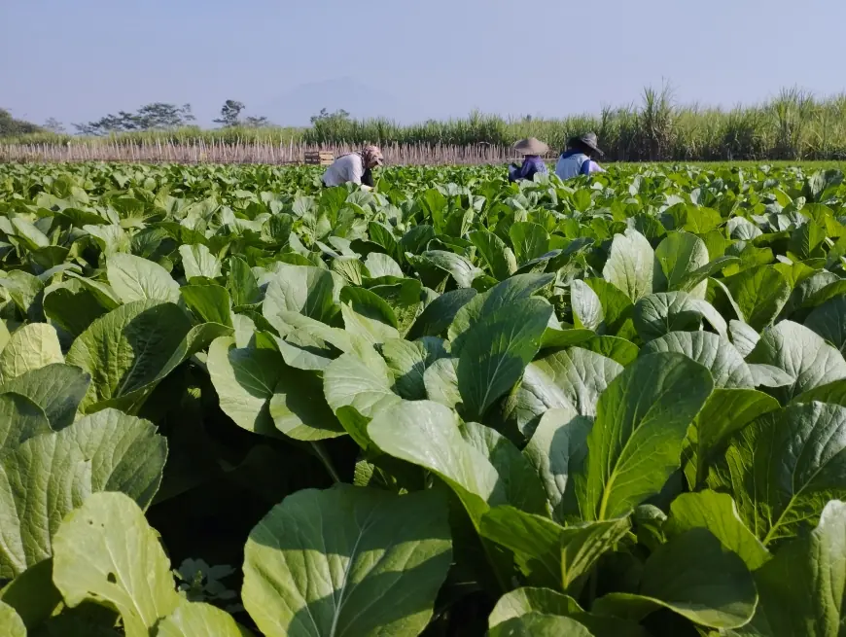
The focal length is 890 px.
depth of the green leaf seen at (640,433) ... 991 mm.
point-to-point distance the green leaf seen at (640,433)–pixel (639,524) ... 114 mm.
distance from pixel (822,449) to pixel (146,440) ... 775 mm.
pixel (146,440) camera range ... 1029 mm.
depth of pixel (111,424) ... 1030 mm.
